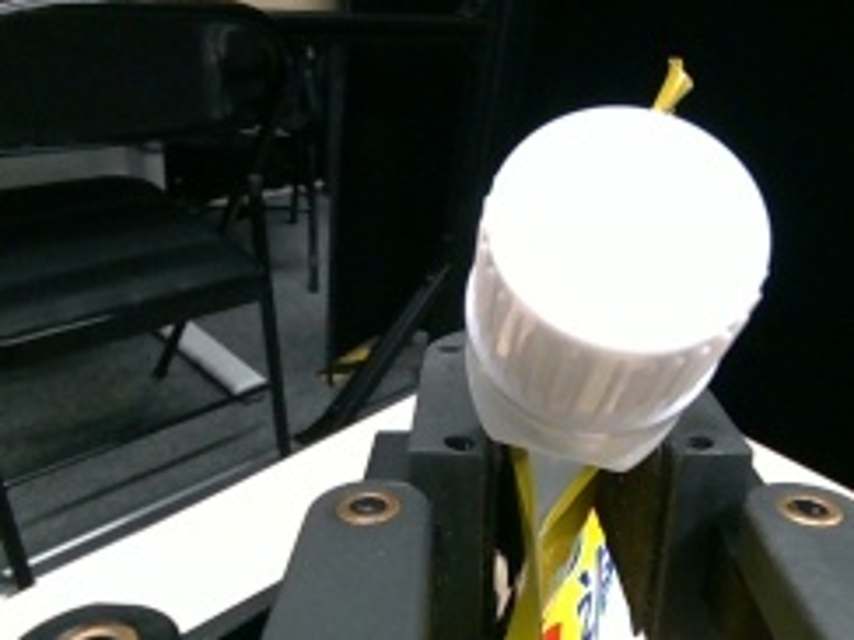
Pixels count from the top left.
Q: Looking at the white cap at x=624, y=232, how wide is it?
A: 2.4 cm
